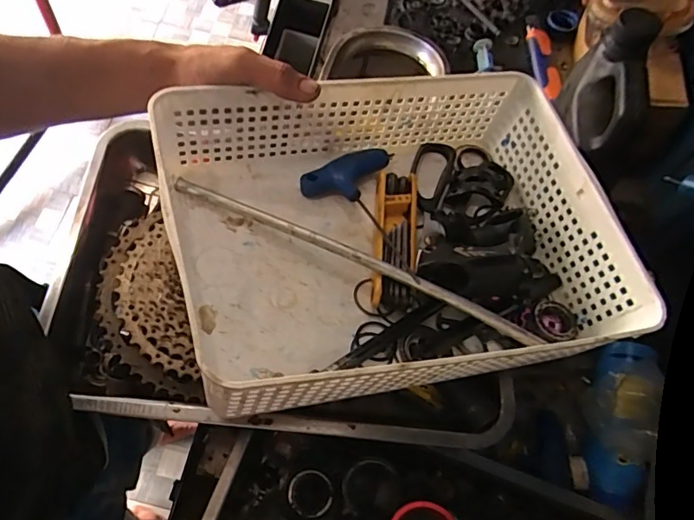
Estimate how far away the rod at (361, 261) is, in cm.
39.6
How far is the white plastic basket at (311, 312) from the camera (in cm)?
39.5
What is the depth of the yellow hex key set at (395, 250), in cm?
41.5
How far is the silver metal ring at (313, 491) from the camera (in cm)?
44.0
